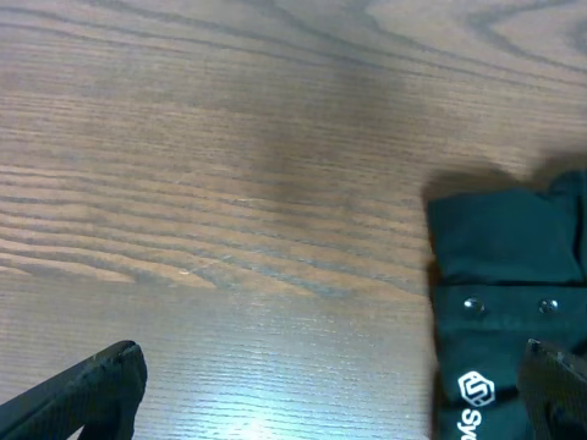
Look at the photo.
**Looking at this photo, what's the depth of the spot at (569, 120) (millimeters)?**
322 millimeters.

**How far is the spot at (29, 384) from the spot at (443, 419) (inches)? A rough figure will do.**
11 inches.

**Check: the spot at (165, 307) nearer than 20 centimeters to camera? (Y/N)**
N.

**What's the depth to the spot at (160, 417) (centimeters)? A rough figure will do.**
29 centimeters.

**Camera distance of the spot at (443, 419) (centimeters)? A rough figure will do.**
27 centimeters.

